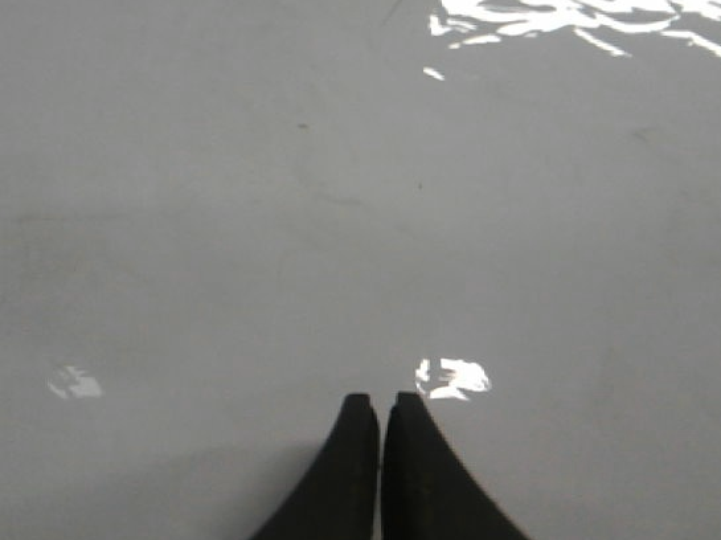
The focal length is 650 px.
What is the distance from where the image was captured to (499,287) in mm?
149

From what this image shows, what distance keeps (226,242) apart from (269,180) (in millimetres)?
18

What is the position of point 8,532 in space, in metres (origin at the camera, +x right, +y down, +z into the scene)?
(-0.078, 0.058, 0.150)

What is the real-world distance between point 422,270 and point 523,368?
3.2cm

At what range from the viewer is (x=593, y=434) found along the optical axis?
0.480 feet

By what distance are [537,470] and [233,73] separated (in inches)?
4.57

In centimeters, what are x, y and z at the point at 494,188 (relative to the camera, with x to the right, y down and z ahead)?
(3.1, -1.9, 15.1)

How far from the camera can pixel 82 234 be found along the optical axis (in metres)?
0.156

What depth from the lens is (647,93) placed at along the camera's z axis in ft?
0.499

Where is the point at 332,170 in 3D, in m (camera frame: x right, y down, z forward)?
(-0.007, -0.024, 0.154)

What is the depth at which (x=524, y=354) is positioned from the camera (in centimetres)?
14.8

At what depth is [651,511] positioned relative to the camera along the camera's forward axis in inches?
5.69

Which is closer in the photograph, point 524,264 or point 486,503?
point 486,503

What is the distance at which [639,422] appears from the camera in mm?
146

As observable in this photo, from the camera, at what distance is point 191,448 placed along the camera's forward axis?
151mm

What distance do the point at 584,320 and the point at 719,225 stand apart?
0.038 metres

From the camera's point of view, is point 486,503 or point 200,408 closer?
point 486,503

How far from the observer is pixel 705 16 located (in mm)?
155

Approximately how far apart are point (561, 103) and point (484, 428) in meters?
0.077

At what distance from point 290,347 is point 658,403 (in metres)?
0.084

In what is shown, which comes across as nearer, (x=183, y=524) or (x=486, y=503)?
(x=486, y=503)
